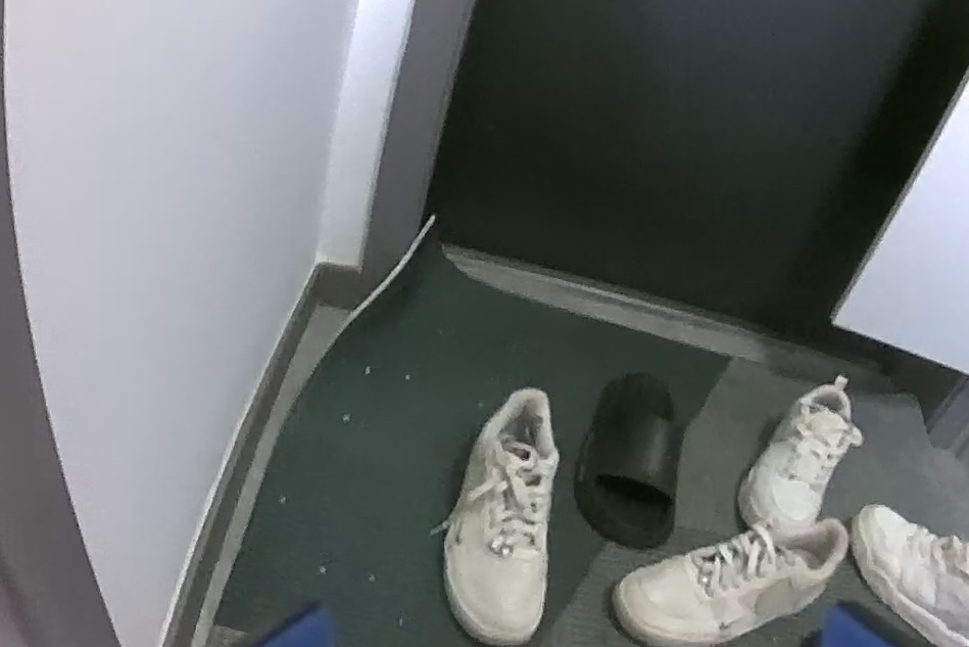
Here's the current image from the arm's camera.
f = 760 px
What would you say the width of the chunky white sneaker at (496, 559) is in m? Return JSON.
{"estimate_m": 0.097}
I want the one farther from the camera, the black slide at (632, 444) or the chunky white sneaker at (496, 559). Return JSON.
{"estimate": "black slide"}
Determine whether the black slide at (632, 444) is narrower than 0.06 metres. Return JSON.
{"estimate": false}
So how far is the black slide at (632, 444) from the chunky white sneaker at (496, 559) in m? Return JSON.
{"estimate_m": 0.256}
